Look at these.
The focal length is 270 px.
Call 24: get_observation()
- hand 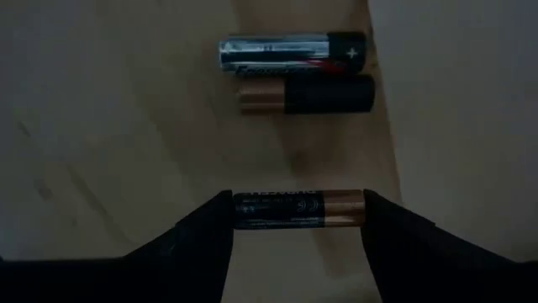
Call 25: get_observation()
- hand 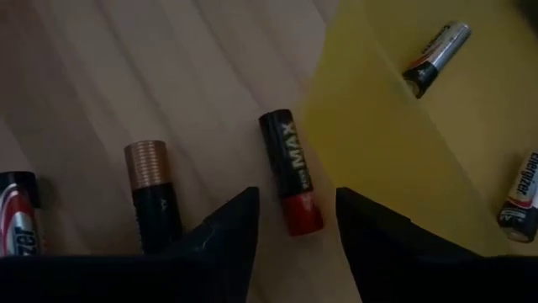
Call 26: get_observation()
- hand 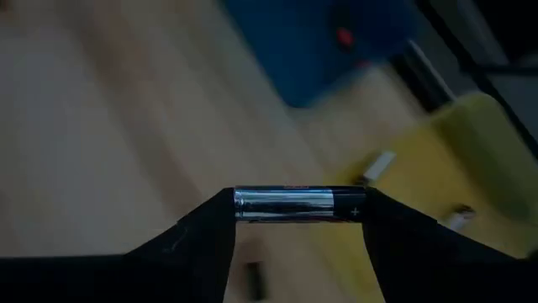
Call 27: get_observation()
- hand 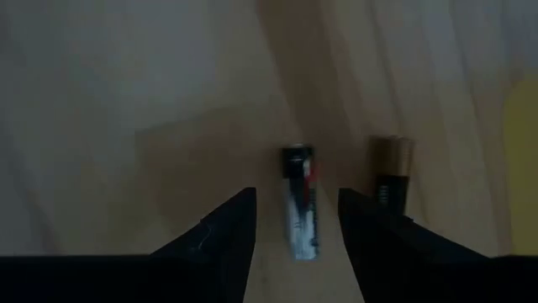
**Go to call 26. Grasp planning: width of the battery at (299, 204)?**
0.012 m

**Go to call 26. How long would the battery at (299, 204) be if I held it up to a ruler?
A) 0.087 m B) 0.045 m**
B

